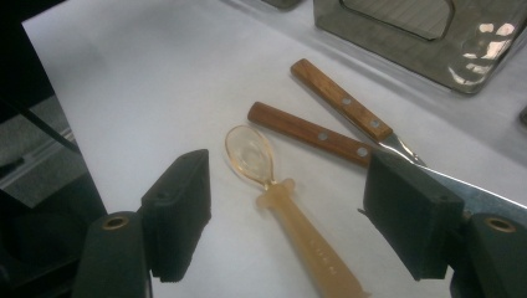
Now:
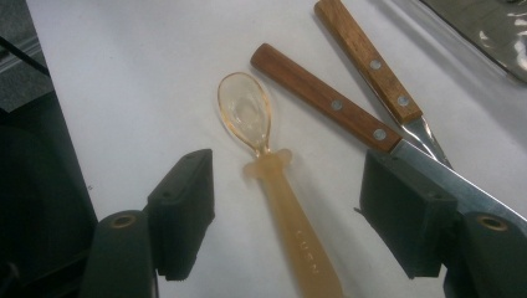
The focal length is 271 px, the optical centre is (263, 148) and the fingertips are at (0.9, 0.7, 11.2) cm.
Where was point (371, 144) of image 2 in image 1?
[358, 162]
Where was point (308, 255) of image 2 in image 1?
[324, 259]
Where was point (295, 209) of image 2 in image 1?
[306, 224]
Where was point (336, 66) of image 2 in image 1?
[316, 109]
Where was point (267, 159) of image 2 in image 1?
[275, 188]
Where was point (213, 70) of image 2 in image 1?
[217, 129]
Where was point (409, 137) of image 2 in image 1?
[387, 150]
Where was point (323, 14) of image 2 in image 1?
[298, 73]
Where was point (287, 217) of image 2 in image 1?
[300, 232]
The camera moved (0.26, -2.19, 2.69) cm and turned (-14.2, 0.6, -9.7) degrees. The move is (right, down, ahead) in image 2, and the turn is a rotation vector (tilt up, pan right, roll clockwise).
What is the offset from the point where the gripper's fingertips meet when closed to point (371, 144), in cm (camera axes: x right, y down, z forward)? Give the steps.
In image 1: (358, 162)
Lens distortion: small
Without the rotation = (358, 162) rotated by (14.2, -0.6, 9.7) degrees = (358, 110)
Disparity in y = 110 - 144 = -34 px
Pixels from centre = 110 - 148 = -38 px
Depth = (focal length × move down - pixels from centre × move ahead) / disparity = (271 × (-2.19) - (-38) × 2.69) / (-34) = (-593.49 - (-102.22)) / (-34) = -491.27 / (-34) = 14.4 cm
Right of the camera = (x - centre x) × depth / focal length = (371 - 263) × 14.4 / 271 = 5.7 cm
Down from the camera = (y - centre y) × depth / focal length = (144 - 148) × 14.4 / 271 = -0.2 cm
Offset = (right, down, depth) - fingertips = (5.7, -0.2, 14.4) - (0.9, 0.7, 11.2) = (4.8, -0.9, 3.2) cm
Would closing now pinch that exact spot? no
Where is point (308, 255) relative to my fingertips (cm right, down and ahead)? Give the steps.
In image 1: (324, 259)
Lens distortion: small
Without the rotation = (324, 259) rotated by (14.2, -0.6, 9.7) degrees = (304, 194)
Disparity in y = 194 - 255 = -61 px
Pixels from centre = 194 - 148 = 46 px
Depth = (focal length × move down - pixels from centre × move ahead) / disparity = (271 × (-2.19) - 46 × 2.69) / (-61) = (-593.49 - 123.74) / (-61) = -717.23 / (-61) = 11.8 cm
Right of the camera = (x - centre x) × depth / focal length = (308 - 263) × 11.8 / 271 = 2.0 cm
Down from the camera = (y - centre y) × depth / focal length = (255 - 148) × 11.8 / 271 = 4.7 cm
Offset = (right, down, depth) - fingertips = (2.0, 4.7, 11.8) - (0.9, 0.7, 11.2) = (1.1, 4.0, 0.6) cm
Would closing now pinch that exact spot? no
